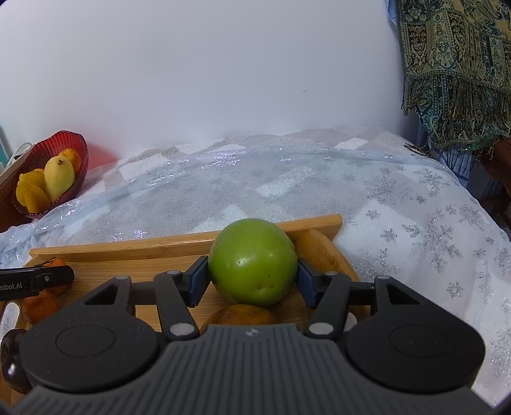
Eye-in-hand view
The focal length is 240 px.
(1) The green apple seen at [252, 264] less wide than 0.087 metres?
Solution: yes
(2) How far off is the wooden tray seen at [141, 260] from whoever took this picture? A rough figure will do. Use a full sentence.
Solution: The camera is separated from the wooden tray seen at [141, 260] by 20 centimetres.
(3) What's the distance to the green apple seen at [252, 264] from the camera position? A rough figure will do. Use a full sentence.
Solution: The camera is separated from the green apple seen at [252, 264] by 11 centimetres.
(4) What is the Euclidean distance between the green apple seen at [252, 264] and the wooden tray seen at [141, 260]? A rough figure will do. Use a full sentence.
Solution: distance from the green apple seen at [252, 264] to the wooden tray seen at [141, 260] is roughly 14 centimetres
